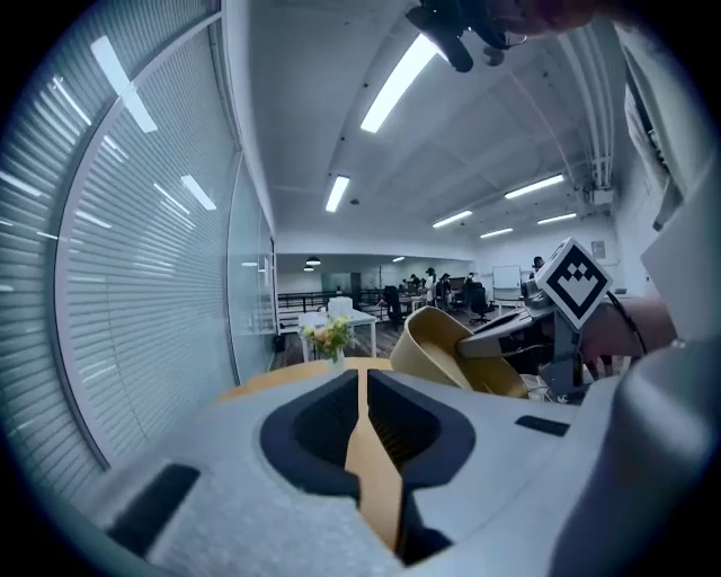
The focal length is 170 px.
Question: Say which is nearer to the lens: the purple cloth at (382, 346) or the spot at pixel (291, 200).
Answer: not in frame

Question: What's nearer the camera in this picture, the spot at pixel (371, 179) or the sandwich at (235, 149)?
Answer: sandwich not found

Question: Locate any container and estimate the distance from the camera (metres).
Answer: (442, 342), 0.21 metres

